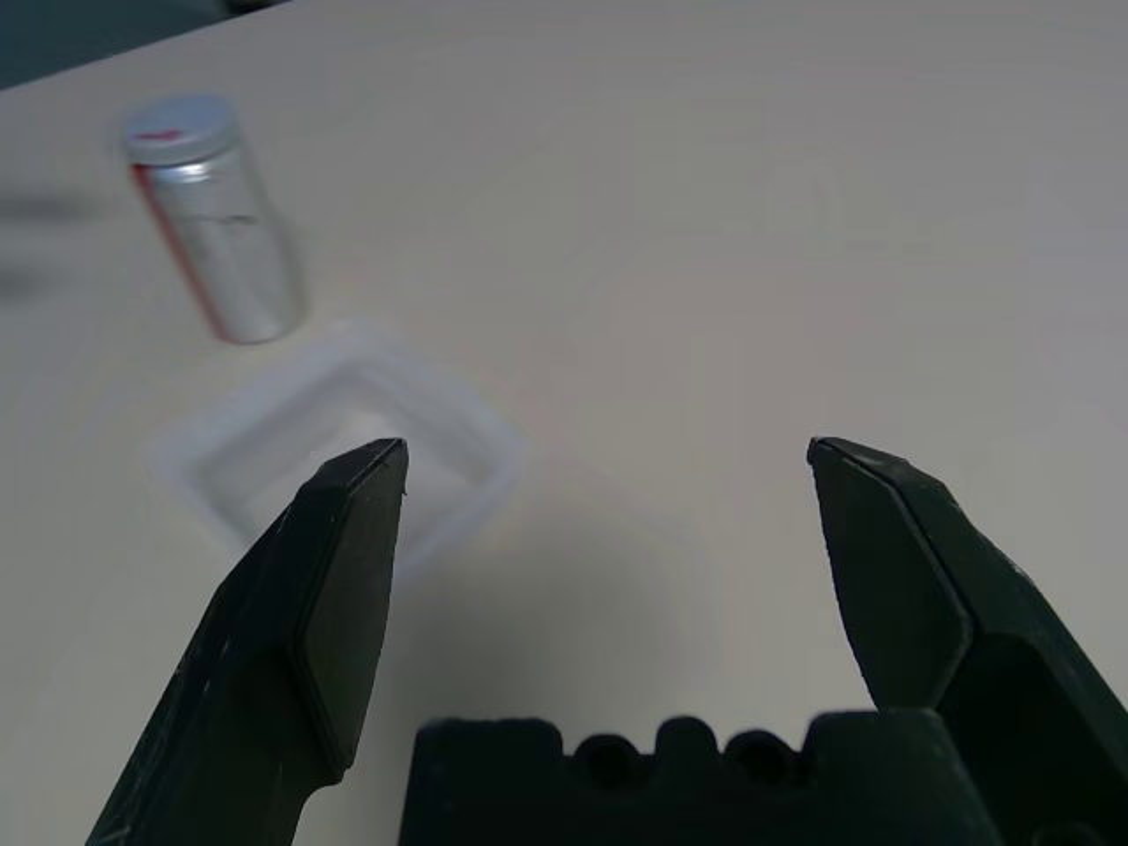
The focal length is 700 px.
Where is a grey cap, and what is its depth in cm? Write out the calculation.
Position in the image: (178, 131)
Endpoints: (126, 140), (235, 118)
Size in the image = √((235 − 126)² + (140 − 118)²) = 111 px
Real size ≈ 4.5 cm
Depth = focal length × real size ÷ size in the image = 700 × 4.5 ÷ 111 = 28.4 cm
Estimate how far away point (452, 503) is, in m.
0.29
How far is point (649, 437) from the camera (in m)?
0.31
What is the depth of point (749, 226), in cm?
42.6
